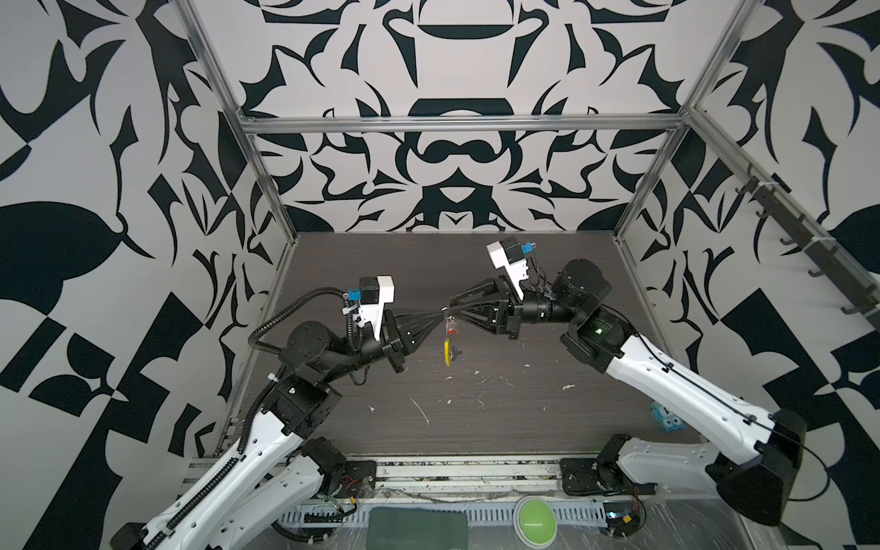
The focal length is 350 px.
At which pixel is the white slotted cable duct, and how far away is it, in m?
(574, 513), 0.720 m
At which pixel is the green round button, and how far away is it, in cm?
(534, 515), 69.2 cm
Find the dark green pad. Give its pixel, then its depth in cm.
(412, 523), 70.2 cm
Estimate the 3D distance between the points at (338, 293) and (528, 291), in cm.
28.5
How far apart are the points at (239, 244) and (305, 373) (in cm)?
68.4
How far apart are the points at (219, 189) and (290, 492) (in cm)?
73.2
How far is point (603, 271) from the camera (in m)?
0.496
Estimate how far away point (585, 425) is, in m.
0.832
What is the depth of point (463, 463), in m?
0.785
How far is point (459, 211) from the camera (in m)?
1.211
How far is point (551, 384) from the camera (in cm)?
88.9
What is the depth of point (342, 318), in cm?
48.3
